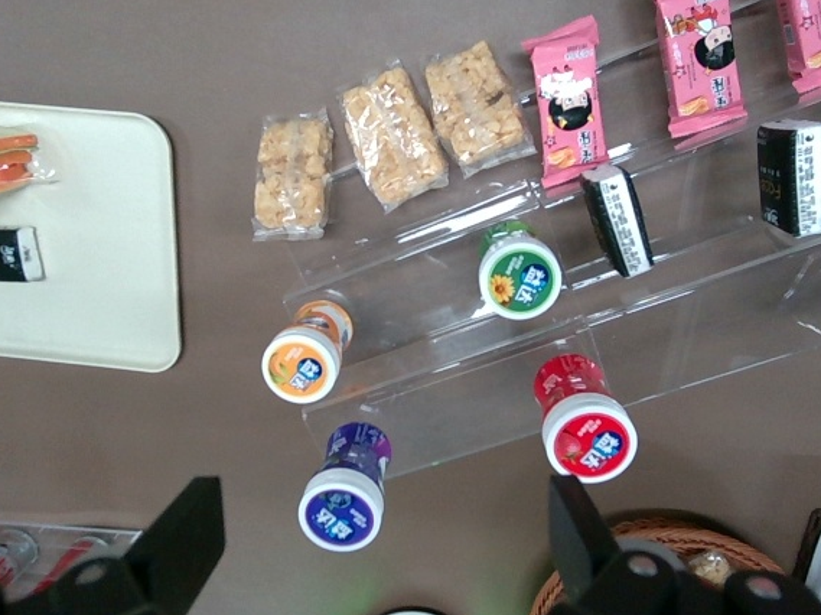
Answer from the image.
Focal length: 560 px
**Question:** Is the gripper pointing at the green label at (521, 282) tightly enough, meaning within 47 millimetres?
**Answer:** No.

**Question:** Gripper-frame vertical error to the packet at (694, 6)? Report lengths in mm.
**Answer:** Estimate: 230 millimetres up.

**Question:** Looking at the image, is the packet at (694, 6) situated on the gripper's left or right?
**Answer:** Right, I think.

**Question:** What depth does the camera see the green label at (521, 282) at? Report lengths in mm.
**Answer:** The green label at (521, 282) sits about 374 millimetres away.

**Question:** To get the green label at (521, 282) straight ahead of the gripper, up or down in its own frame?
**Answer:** In the gripper frame, pointing straight at the green label at (521, 282) requires the gripper to move up.

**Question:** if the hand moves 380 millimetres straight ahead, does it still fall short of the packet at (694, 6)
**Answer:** No.

